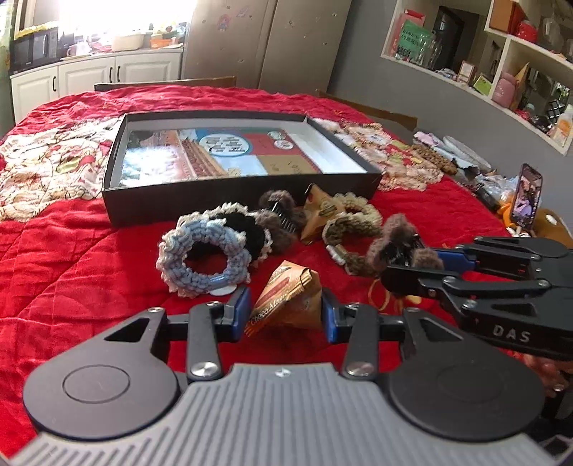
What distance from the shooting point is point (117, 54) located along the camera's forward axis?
3.956 feet

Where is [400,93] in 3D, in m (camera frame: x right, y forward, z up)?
(0.595, 1.147, 0.689)

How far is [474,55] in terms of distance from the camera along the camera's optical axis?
1.411 m

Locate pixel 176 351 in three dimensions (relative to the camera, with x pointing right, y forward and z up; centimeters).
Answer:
(-6.7, 14.5, -7.8)

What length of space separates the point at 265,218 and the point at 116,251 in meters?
0.131

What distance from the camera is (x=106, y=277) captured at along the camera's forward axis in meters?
0.172

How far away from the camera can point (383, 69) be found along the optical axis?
120.8cm

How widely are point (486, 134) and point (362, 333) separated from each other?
1090mm

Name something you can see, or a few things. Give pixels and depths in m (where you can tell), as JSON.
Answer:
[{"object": "open black box", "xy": [118, 201], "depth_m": 0.199}, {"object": "phone", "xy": [526, 195]}, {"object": "beige scrunchie", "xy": [352, 224], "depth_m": 0.249}, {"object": "orange Choco snack packet", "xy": [287, 303], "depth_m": 0.131}, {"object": "red quilted cloth", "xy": [72, 268], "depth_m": 0.168}, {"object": "black scrunchie", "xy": [242, 228], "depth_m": 0.196}]

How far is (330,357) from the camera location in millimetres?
169

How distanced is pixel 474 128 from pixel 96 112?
4.008ft

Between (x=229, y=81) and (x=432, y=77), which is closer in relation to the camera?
(x=229, y=81)

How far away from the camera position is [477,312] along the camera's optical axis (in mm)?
101

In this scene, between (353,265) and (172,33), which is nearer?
(353,265)

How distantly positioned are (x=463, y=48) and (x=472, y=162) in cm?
240.1

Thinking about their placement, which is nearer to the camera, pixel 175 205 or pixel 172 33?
pixel 175 205

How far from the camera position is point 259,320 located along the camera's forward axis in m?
0.136

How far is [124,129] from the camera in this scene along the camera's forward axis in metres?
0.318
